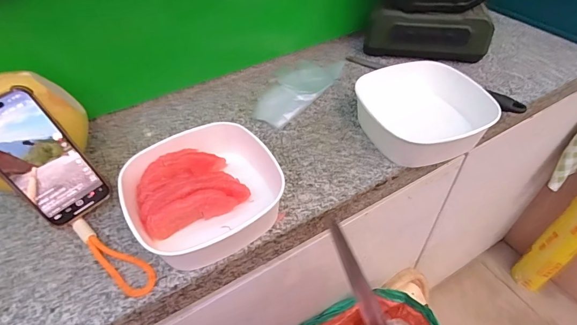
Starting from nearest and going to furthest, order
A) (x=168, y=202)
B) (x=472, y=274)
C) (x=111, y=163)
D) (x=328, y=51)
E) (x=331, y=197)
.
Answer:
(x=168, y=202) < (x=331, y=197) < (x=111, y=163) < (x=328, y=51) < (x=472, y=274)

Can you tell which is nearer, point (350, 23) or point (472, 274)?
point (350, 23)

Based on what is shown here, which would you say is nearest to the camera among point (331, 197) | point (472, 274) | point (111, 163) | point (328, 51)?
point (331, 197)

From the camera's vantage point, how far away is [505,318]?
1.07m

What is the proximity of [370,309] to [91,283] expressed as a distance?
0.28 m

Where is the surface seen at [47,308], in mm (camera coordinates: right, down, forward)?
(-237, 144, 332)

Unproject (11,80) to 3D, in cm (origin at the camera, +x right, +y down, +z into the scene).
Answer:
(-29.9, -8.8, 36.4)

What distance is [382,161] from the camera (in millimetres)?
449

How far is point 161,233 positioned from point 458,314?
1.12m

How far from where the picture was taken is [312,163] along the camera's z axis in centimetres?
44.9

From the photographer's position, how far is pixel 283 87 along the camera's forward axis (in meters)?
0.55

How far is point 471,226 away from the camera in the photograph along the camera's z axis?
123.7 centimetres

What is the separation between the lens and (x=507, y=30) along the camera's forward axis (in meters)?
0.68

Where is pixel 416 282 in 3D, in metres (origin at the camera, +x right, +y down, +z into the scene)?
(0.295, 0.275, 0.773)

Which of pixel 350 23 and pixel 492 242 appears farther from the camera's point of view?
pixel 492 242

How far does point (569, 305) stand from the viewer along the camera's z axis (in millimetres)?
1081

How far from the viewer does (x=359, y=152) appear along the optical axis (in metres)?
0.46

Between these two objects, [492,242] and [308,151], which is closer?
[308,151]

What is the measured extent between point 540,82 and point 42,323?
2.476ft

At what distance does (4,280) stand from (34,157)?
5.19 inches

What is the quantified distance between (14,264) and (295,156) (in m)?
0.34

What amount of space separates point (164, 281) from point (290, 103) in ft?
0.98

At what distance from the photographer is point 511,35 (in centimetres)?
67.1
